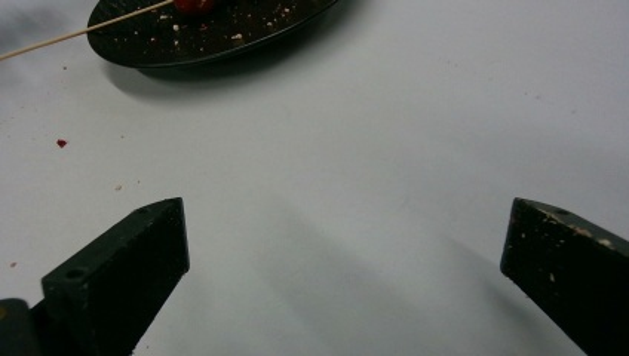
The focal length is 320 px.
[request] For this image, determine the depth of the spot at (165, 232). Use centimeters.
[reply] 7.8
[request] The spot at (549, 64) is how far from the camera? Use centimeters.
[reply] 15.6
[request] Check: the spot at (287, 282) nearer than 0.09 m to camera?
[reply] nope
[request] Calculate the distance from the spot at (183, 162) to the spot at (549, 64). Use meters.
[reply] 0.189
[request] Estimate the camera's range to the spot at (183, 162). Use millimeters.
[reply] 165
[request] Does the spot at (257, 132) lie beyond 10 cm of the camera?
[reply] yep
